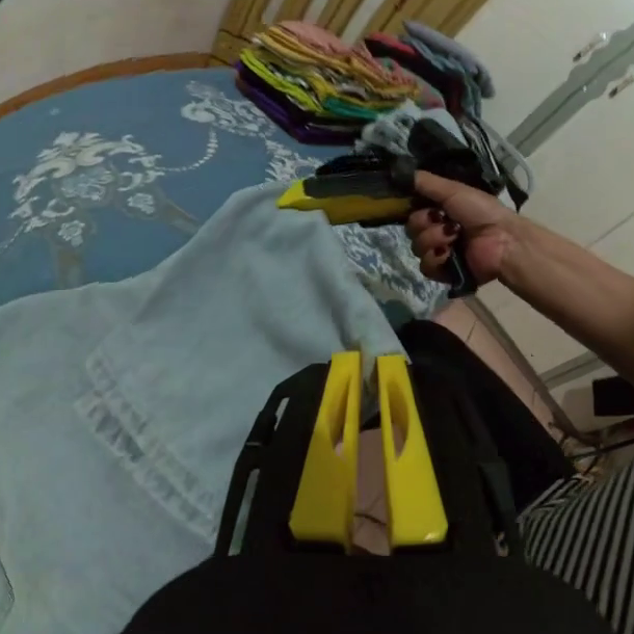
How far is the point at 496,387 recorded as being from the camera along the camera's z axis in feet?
1.43

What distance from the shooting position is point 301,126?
0.89 metres

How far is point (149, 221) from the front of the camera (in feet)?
1.76

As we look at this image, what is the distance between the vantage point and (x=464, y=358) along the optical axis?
48.7 cm

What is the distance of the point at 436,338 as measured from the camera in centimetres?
53.4

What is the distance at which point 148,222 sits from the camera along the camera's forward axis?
1.746 feet

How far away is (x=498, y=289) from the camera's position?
1572 millimetres
